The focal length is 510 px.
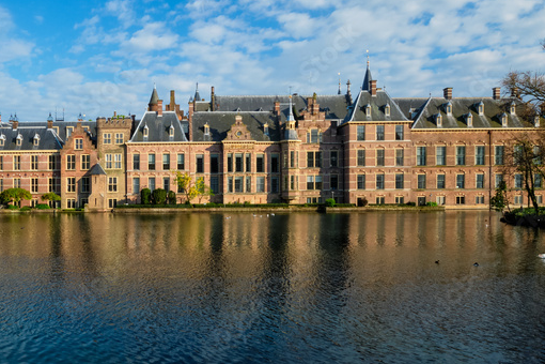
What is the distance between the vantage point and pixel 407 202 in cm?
7521

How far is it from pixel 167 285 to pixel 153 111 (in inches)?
2117

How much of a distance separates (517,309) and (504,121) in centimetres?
6018

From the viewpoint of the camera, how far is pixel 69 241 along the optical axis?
37681 millimetres

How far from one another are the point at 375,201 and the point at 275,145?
15.7 metres

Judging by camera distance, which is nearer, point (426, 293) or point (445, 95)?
point (426, 293)

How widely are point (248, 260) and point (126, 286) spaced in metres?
9.13

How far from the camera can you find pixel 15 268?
87.7 feet

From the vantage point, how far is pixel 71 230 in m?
44.8

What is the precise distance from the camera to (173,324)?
18.3 meters

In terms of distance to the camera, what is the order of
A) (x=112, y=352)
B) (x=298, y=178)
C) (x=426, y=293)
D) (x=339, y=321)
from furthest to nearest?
(x=298, y=178), (x=426, y=293), (x=339, y=321), (x=112, y=352)

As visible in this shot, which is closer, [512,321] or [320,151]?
[512,321]

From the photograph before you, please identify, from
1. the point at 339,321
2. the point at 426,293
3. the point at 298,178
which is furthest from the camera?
the point at 298,178

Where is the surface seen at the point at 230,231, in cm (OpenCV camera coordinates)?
(-392, 426, 4540)

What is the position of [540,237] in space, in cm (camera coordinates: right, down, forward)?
(2010, 389, 4473)

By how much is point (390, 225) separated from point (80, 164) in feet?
139

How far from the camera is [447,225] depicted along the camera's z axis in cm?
5371

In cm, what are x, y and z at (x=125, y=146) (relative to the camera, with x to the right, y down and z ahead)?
(-2123, -506, 7070)

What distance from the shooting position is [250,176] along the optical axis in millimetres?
73562

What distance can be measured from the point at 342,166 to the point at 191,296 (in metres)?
55.3

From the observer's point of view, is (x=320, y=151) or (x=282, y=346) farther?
(x=320, y=151)

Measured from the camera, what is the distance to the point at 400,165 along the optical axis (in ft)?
246

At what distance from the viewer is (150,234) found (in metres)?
42.0
